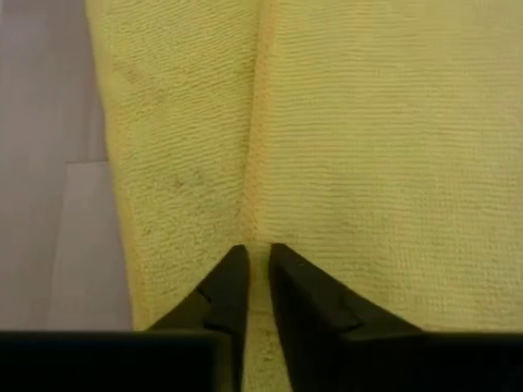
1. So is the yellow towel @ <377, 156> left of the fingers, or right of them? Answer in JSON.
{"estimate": "right"}
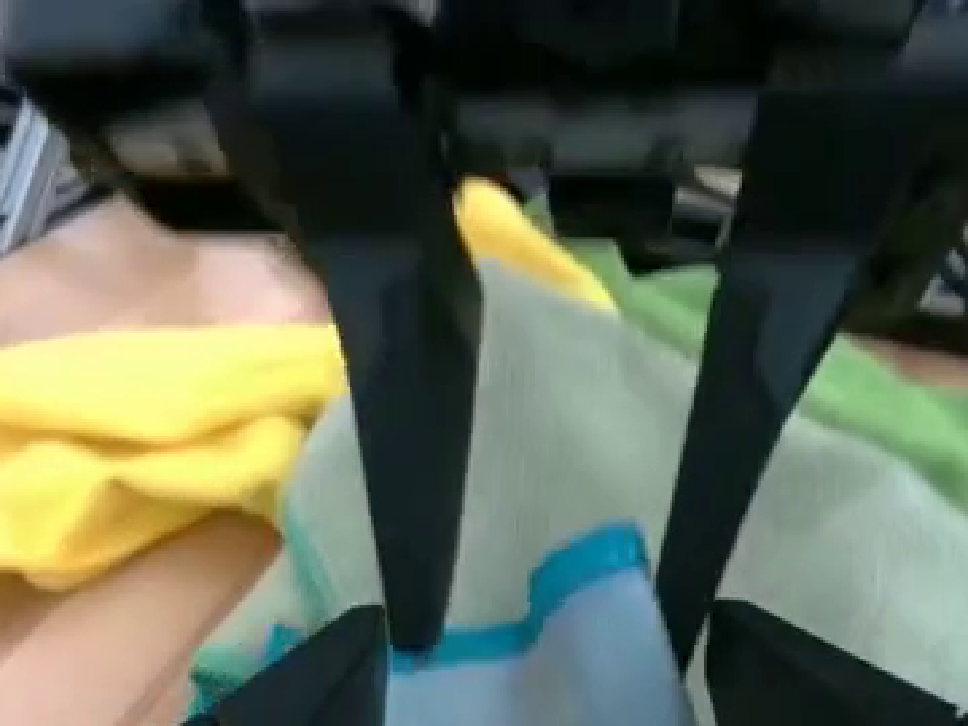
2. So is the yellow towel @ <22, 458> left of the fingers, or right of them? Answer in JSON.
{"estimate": "left"}
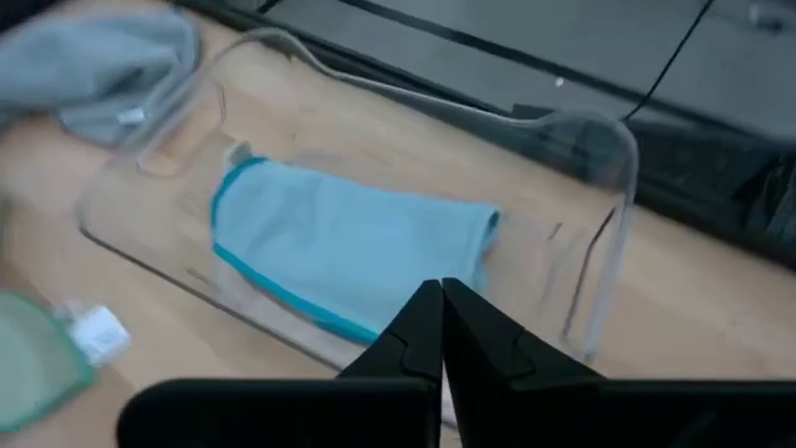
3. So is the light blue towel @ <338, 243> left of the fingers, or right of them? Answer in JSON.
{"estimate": "left"}
